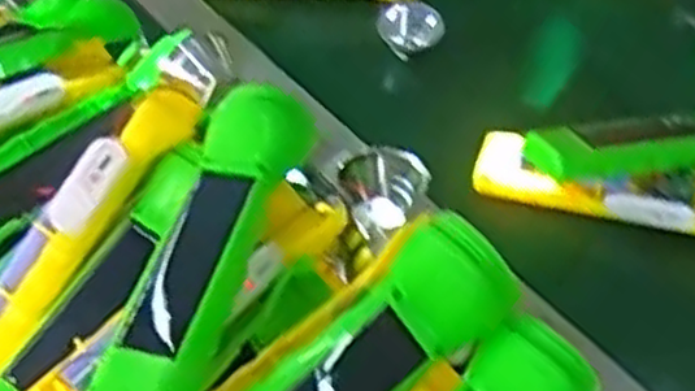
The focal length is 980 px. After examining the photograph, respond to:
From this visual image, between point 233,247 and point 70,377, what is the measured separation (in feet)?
0.280

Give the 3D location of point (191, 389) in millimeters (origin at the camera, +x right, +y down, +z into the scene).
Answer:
(-61, 75, 381)

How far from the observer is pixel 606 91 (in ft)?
2.224

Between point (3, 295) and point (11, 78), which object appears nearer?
point (3, 295)

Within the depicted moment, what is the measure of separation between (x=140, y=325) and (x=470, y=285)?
0.461 feet

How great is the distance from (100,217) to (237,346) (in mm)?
95

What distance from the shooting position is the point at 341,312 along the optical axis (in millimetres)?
407

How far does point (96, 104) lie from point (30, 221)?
77 mm

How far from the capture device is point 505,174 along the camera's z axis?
0.589m

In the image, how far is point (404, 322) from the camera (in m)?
0.389

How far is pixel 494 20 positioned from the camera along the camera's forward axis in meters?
0.704

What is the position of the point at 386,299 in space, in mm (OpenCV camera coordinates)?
(15, 41, 390)

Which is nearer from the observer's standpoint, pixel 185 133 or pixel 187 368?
pixel 187 368

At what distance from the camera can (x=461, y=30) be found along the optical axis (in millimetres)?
702

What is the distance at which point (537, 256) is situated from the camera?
1.973ft

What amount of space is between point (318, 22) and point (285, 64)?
0.152ft

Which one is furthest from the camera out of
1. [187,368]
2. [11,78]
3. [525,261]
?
[525,261]

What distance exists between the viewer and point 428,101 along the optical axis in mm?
696

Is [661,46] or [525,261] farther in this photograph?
[661,46]

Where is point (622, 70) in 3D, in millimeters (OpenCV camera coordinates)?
(191, -87, 686)

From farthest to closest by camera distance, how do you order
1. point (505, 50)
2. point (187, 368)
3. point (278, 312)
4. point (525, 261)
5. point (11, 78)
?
point (505, 50)
point (525, 261)
point (11, 78)
point (278, 312)
point (187, 368)

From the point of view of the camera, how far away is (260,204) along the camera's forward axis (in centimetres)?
42.6

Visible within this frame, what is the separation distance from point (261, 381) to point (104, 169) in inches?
5.24
